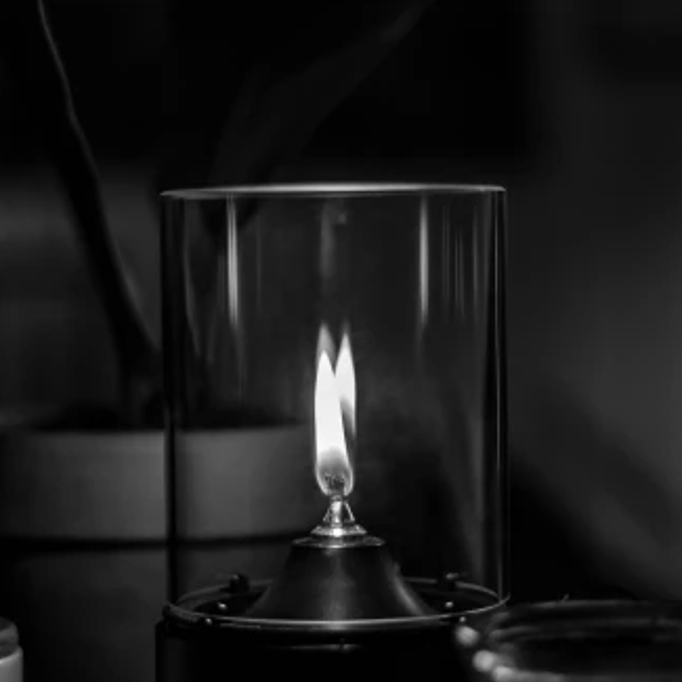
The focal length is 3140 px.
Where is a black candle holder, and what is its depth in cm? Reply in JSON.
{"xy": [334, 590], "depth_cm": 81.1}
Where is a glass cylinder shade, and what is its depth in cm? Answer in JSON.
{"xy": [334, 378], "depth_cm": 88.0}
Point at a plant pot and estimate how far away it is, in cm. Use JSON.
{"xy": [64, 586], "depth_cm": 92.4}
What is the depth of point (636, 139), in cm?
102.0
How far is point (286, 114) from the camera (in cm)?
97.1
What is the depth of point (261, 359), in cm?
90.8
